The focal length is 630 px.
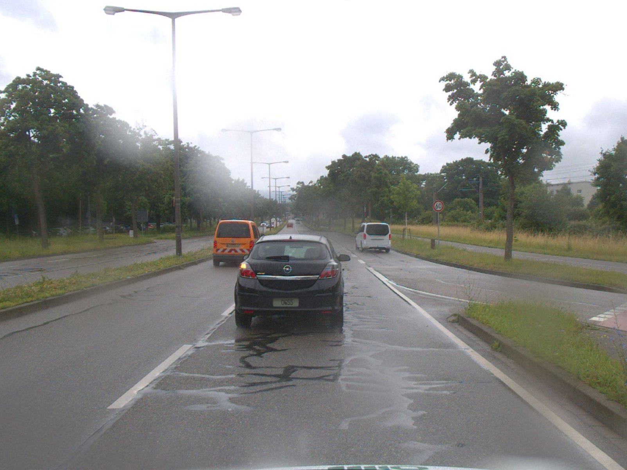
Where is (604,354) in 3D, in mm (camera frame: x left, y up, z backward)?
(-3098, -1217, -6607)

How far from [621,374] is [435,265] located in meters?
22.8

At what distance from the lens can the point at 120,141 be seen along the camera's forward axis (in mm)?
53846

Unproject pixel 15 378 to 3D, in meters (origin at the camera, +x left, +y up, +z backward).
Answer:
(3.02, -1.39, -6.59)

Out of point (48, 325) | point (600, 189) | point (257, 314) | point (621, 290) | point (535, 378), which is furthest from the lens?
point (600, 189)

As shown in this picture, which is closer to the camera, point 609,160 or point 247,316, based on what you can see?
point 247,316

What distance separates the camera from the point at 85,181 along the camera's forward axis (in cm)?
5601

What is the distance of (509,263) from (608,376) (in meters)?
20.1

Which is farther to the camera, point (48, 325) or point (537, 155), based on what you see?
point (537, 155)

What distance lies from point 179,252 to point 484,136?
13274mm

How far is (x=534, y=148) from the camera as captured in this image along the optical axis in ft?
80.8

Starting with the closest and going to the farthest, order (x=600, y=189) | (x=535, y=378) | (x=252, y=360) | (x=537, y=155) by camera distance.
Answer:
1. (x=535, y=378)
2. (x=252, y=360)
3. (x=537, y=155)
4. (x=600, y=189)

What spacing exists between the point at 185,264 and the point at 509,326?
17131 mm

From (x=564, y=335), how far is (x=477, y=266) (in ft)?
61.5

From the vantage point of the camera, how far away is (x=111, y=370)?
688cm

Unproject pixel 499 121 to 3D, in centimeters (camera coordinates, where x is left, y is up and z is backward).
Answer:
(-767, 448, -2577)

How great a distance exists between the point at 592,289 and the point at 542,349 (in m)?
12.0

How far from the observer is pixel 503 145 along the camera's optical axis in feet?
81.9

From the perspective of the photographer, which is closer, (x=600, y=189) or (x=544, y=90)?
(x=544, y=90)

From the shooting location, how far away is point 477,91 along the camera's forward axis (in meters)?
27.2

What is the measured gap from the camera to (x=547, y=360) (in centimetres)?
676

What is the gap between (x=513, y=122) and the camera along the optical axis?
23.4 m

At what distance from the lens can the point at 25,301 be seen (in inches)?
461
